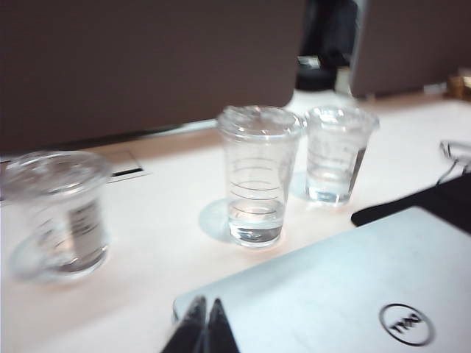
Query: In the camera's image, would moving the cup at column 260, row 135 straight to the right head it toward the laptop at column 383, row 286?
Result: yes
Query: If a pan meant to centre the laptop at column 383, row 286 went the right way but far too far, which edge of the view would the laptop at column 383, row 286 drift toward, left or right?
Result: left
